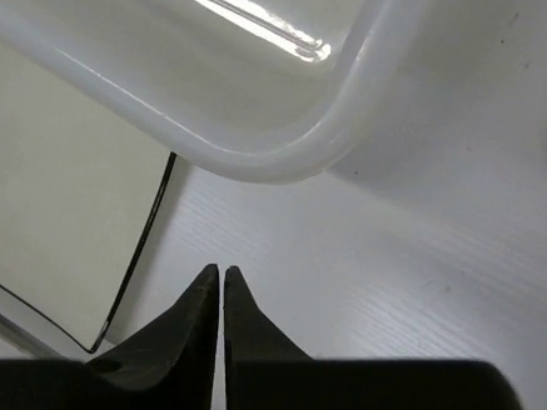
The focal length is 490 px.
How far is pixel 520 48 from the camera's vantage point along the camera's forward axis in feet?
0.81

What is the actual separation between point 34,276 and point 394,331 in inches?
10.29

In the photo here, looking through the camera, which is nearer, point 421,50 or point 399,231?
point 421,50

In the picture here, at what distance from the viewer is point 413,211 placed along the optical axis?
0.28 meters

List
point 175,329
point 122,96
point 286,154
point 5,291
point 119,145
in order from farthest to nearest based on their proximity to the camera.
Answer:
point 5,291 > point 119,145 > point 122,96 > point 286,154 > point 175,329

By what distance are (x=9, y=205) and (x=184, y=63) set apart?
17.6cm

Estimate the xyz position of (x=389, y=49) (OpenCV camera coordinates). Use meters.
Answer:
(0.033, -0.045, 0.144)

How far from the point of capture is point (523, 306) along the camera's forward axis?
10.70 inches

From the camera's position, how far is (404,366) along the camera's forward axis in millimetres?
34

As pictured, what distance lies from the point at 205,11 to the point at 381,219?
6.12 inches

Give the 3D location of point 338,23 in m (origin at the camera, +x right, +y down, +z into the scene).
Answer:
(0.034, -0.097, 0.264)

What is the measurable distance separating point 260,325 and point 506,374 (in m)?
0.24

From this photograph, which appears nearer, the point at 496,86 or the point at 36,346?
the point at 496,86

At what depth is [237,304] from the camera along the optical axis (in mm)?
111

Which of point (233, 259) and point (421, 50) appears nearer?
point (421, 50)

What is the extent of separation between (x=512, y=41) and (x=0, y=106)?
1.052ft

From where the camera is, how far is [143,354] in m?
0.08

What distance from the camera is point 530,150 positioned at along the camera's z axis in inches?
10.02

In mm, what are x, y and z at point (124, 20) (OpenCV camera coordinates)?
(-91, -113, 296)

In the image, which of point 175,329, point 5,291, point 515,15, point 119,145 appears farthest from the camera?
point 5,291

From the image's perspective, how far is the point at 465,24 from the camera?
25.0 cm

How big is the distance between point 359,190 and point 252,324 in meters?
0.20

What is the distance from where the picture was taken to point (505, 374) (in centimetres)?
28.2
